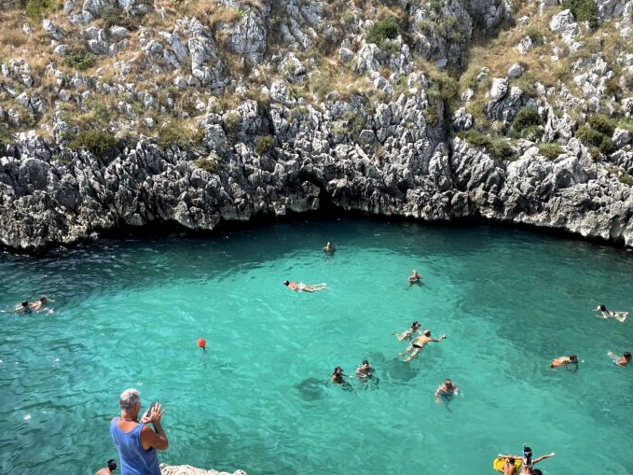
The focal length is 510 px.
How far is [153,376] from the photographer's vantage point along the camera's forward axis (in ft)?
72.7

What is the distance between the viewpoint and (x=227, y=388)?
846 inches

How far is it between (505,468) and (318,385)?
7937 mm

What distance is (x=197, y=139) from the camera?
37.0 meters

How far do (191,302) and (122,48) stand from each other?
2360 centimetres

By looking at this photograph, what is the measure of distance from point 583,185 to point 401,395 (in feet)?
74.3

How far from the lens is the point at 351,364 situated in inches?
891

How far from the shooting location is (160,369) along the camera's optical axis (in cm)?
2264

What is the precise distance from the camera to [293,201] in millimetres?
38156

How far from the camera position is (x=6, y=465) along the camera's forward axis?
17.8 m

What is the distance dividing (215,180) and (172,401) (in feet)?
61.6

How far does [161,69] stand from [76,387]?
86.6 feet

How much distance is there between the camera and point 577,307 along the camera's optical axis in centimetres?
2652

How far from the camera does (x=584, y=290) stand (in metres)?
28.1

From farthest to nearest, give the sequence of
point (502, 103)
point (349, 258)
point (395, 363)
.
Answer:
point (502, 103) → point (349, 258) → point (395, 363)

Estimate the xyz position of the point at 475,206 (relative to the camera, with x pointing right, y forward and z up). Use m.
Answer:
(11.96, 37.65, 2.31)

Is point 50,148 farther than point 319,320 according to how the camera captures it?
Yes

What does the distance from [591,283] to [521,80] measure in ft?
59.1

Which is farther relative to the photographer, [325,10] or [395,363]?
[325,10]

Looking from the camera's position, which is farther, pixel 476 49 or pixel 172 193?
pixel 476 49

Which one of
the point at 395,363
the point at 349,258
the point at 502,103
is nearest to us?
the point at 395,363

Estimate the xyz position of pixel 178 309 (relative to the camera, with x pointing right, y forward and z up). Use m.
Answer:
(-7.24, 27.18, -3.77)

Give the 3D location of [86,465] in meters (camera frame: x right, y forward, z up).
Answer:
(-7.78, 17.67, -7.70)
